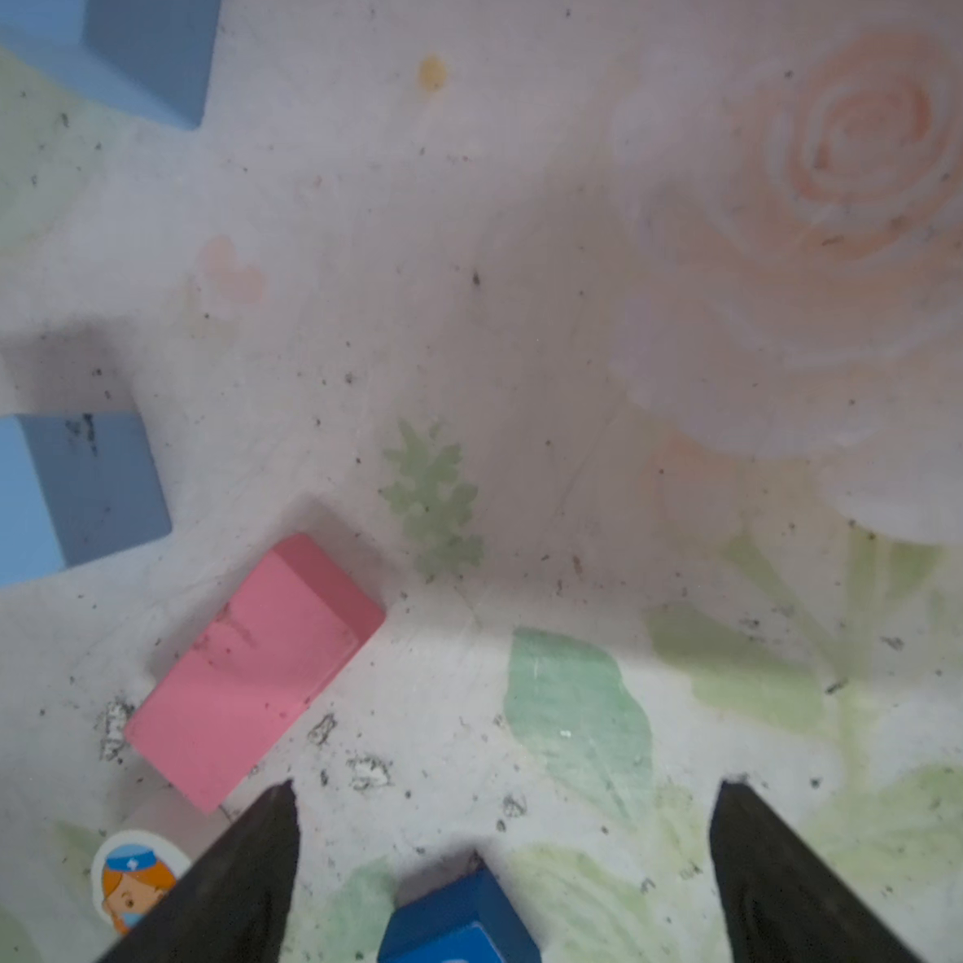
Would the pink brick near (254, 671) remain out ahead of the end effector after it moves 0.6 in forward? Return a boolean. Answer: true
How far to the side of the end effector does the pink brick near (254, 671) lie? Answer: 2.2 in left
